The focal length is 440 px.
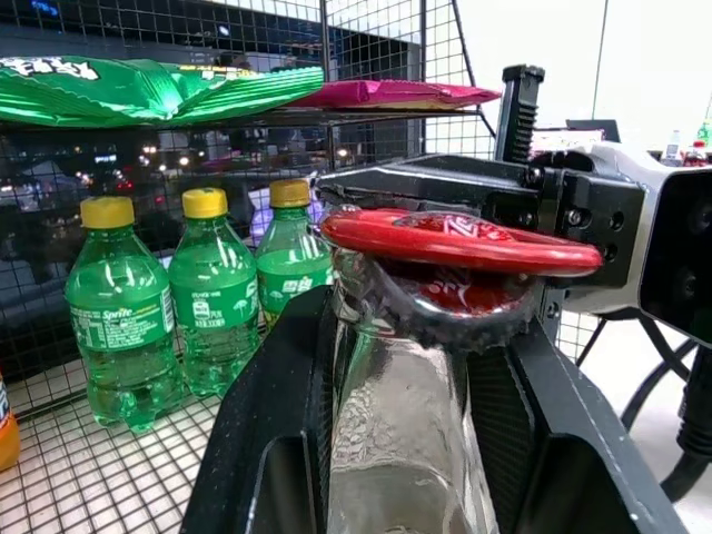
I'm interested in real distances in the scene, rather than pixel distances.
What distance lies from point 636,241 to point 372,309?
10.1 cm

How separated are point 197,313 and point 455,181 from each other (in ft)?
0.78

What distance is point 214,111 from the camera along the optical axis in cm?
16.8

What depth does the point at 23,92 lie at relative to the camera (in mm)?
132

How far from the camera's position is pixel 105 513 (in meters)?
0.24

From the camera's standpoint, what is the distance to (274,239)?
337 millimetres

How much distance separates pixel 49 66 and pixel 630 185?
7.31 inches

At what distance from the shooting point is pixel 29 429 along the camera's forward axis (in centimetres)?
30.2

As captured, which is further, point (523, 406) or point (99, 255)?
point (99, 255)

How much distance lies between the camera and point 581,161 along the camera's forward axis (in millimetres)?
140

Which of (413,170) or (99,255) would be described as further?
(99,255)

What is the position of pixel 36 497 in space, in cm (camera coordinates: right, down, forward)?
(-18.1, 12.9, 24.8)

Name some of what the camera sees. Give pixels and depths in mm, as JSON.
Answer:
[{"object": "cap", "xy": [463, 303], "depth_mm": 58}]

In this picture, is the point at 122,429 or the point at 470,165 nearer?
the point at 470,165

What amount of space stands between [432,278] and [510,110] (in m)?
0.11

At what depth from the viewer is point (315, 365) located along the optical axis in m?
0.07

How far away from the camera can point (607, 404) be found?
6.2 centimetres

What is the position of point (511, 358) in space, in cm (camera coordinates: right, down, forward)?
(2.5, 1.4, 6.9)
